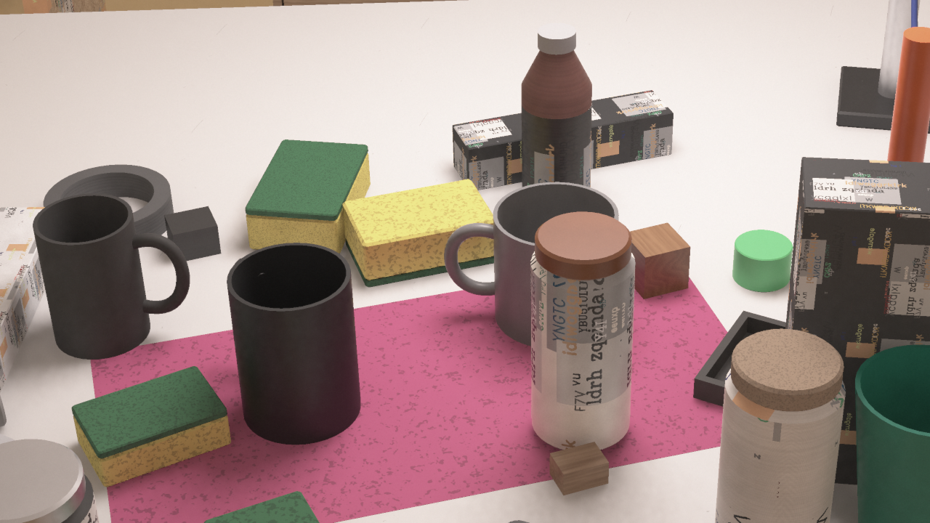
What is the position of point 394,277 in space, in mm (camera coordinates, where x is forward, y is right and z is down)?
(1274, -54, 12)

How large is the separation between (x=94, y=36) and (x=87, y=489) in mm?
803

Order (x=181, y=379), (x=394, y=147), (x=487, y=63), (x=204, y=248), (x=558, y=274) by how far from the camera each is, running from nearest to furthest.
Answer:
(x=558, y=274) → (x=181, y=379) → (x=204, y=248) → (x=394, y=147) → (x=487, y=63)

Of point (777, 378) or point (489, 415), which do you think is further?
point (489, 415)

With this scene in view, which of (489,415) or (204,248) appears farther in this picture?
(204,248)

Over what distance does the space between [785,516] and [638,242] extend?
326 millimetres

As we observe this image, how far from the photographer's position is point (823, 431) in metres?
0.940

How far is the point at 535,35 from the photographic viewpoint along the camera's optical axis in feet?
5.376

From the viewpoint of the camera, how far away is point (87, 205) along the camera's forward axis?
1.210m

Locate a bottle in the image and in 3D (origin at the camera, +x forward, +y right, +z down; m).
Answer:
(556, 112), at (1.295, 0.072, -0.117)

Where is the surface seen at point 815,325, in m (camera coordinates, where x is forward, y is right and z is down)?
(1.003, 0.212, 0.038)

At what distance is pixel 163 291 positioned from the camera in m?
1.276

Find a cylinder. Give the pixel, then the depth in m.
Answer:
[762, 261], 1.237 m

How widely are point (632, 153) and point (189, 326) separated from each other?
418 mm

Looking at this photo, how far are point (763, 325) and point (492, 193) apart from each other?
29.0 centimetres

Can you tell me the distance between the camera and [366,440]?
111.7cm

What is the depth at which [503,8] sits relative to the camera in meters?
1.695

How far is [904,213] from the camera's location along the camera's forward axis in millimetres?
953

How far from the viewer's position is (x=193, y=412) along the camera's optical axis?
1.098 meters
